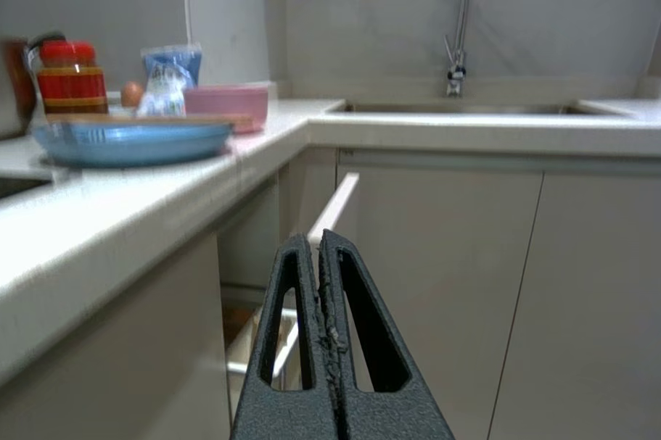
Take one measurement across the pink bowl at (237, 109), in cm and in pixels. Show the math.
Physical span ~ 10.3 cm
Opposite edges: (186, 109), (267, 109)
Span in the image = 267 - 186 = 81 px
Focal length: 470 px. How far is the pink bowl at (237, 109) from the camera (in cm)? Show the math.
Depth = focal length * physical span / span in the image = 470 * 10.3 / 81 = 59.8 cm
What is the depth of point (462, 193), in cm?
74.8
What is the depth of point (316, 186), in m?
0.81
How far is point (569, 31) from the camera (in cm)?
105.6
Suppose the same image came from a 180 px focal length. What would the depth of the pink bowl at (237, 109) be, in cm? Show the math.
Depth = focal length * physical span / span in the image = 180 * 10.3 / 81 = 22.9 cm
